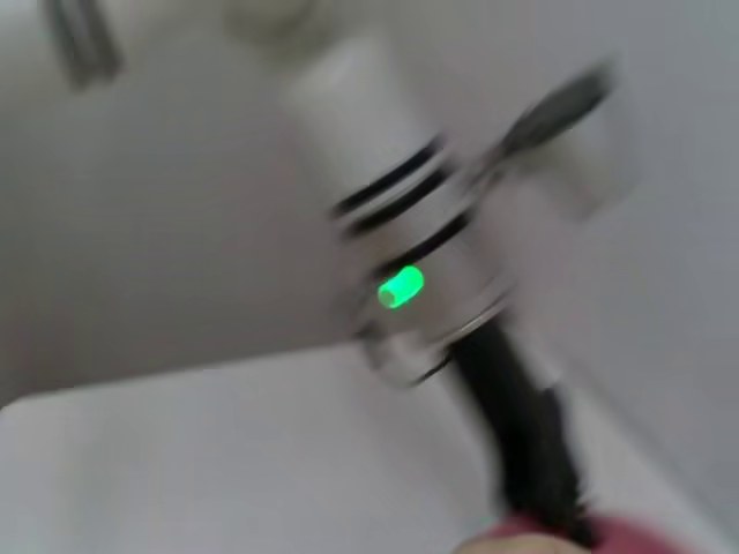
Tell me how far into the scene the surface at (283,133) sits, measured from the camera.
[A] 9 inches
[B] 17 inches
[C] 33 inches
=> C
I'd like the distance from the camera to the surface at (284,142).
[A] 65 inches
[B] 33 inches
[C] 126 inches
[D] 17 inches
=> B
